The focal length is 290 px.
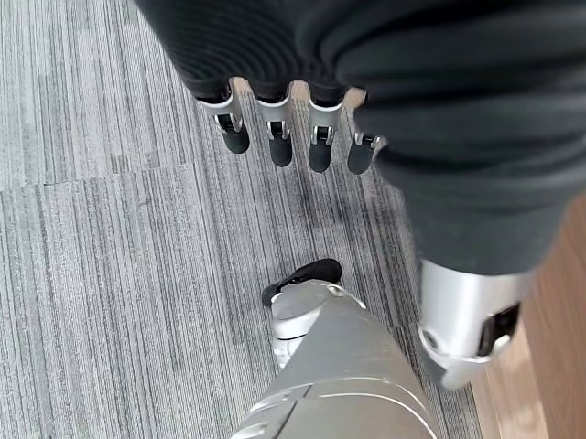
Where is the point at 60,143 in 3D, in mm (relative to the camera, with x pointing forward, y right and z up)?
(610, -506, 196)

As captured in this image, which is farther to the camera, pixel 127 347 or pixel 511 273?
pixel 127 347

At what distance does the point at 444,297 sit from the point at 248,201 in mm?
586

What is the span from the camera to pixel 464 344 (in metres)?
0.076

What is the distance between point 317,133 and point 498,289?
0.123m

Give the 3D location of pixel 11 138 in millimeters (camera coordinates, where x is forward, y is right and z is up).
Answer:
(602, -608, 205)

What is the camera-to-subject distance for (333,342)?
8.76 inches

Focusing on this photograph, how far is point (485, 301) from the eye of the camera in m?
0.067

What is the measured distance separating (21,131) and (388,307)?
2.877 feet

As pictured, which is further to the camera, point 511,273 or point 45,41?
point 45,41

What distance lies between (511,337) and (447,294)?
0.76 inches

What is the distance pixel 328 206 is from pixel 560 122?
0.607 meters

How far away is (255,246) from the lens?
0.623m

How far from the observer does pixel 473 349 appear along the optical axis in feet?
0.248

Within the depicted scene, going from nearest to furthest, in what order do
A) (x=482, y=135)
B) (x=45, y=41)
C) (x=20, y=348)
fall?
(x=482, y=135) < (x=20, y=348) < (x=45, y=41)

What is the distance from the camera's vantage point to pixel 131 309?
23.04 inches

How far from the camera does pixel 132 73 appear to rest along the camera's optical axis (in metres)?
0.641

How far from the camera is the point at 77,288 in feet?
1.903

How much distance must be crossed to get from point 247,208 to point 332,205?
191 millimetres

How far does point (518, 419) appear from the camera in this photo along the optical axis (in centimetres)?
57.8

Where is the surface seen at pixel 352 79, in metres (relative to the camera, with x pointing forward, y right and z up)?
(0.061, 0.011, 0.033)

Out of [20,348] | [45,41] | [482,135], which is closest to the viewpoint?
[482,135]

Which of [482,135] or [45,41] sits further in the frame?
[45,41]
